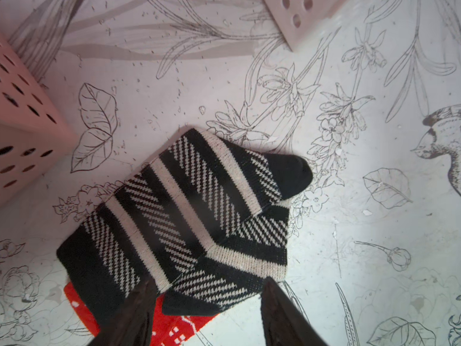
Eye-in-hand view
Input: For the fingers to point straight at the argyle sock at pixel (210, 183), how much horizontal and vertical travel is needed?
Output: right by 0.0 cm, then up by 1.7 cm
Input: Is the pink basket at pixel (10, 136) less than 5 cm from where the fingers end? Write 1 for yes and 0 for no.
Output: 0
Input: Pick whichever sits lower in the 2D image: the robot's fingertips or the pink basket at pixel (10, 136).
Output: the robot's fingertips
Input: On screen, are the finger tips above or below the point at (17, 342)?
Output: above
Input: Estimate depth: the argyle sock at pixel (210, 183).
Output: approx. 14.5 cm
